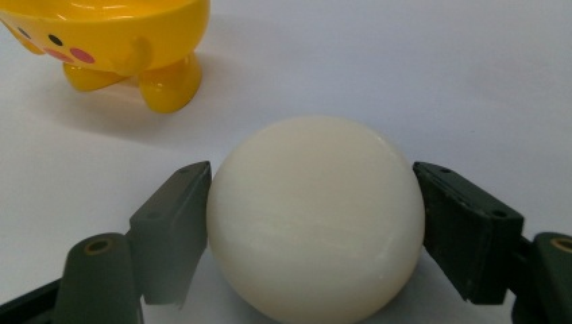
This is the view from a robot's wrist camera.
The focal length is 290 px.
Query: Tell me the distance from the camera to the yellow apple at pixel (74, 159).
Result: No yellow apple in this image
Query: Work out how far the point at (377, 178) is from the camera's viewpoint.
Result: Approx. 0.075m
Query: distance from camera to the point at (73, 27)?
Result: Approx. 0.118m
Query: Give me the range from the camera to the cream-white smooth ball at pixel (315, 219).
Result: Approx. 0.070m
